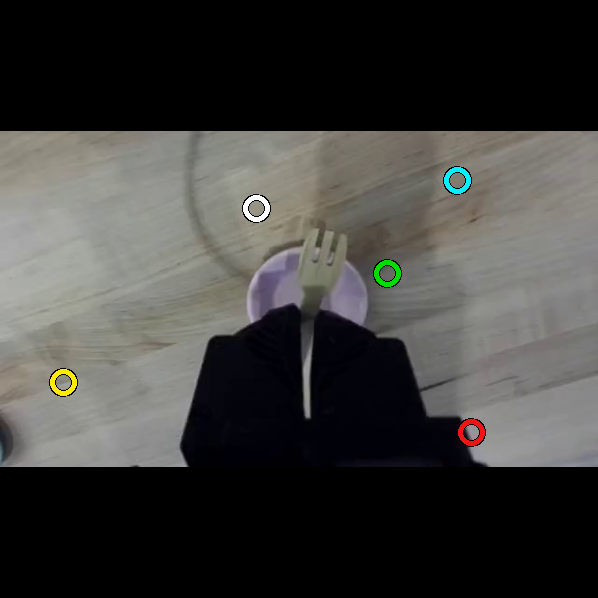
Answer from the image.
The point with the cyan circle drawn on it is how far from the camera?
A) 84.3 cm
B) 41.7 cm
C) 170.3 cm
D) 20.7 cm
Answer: D) 20.7 cm
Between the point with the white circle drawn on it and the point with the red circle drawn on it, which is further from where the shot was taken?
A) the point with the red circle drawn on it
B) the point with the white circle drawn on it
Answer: A) the point with the red circle drawn on it
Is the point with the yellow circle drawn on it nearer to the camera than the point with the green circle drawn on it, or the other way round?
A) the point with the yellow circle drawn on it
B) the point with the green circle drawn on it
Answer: B) the point with the green circle drawn on it
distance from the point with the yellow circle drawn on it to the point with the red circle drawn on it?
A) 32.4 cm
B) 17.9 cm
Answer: A) 32.4 cm
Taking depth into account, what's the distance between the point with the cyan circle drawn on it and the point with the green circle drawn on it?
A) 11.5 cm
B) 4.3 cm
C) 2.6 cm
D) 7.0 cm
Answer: D) 7.0 cm
